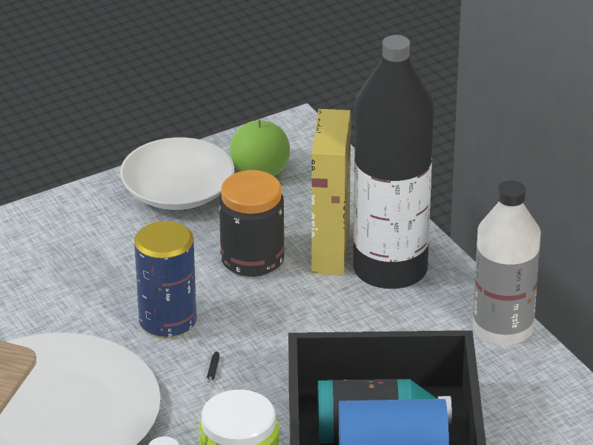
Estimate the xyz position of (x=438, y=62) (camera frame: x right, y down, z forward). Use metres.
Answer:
(0.270, -0.304, 4.398)

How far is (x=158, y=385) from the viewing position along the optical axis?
2526 millimetres

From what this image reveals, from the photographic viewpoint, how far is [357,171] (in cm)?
261.5

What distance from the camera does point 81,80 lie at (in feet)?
14.285

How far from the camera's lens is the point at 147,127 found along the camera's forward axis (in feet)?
13.871

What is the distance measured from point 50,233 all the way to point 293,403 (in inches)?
19.52

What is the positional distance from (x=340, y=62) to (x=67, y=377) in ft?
6.352

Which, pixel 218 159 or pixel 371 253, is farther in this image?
pixel 218 159

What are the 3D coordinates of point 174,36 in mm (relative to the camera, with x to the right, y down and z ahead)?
(-236, -360, 4475)

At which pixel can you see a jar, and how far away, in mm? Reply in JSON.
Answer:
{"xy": [251, 223], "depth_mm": 2647}

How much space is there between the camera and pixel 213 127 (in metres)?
4.229

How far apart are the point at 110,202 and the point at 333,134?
13.31 inches

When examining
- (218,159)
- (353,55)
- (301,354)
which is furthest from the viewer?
(353,55)

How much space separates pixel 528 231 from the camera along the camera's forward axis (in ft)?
8.283

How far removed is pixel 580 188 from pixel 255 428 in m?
0.766

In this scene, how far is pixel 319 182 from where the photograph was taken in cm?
262.4

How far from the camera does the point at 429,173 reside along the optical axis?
8.586 feet

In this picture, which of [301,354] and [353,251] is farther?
[353,251]
